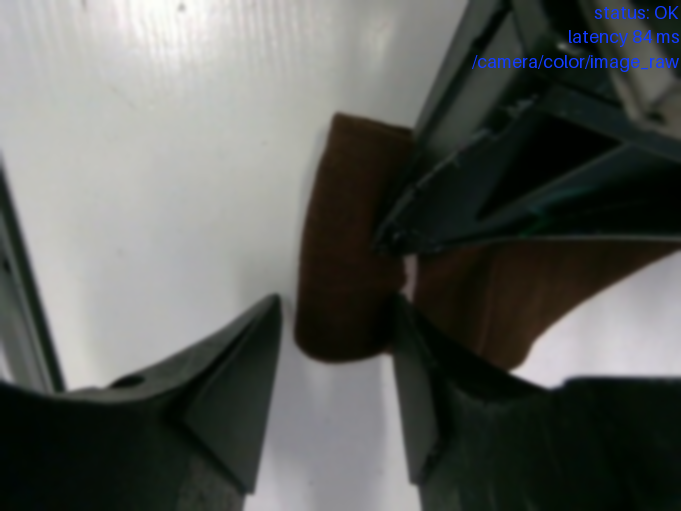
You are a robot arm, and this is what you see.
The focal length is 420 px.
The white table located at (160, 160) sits 13.7 centimeters from the camera.
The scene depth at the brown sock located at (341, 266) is 13.6 centimeters.
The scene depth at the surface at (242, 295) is 15.4 centimeters.
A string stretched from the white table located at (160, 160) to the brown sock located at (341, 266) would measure 6.9 centimeters.
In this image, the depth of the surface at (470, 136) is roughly 8.0 centimeters.
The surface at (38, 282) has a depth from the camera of 14.3 centimeters.
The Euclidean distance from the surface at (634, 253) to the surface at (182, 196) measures 17.4 centimeters.
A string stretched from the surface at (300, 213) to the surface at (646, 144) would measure 10.3 centimeters.
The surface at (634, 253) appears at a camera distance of 16.6 centimeters.
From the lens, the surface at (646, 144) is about 7.1 centimeters away.
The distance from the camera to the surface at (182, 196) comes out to 14.1 centimeters.
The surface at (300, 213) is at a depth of 14.8 centimeters.
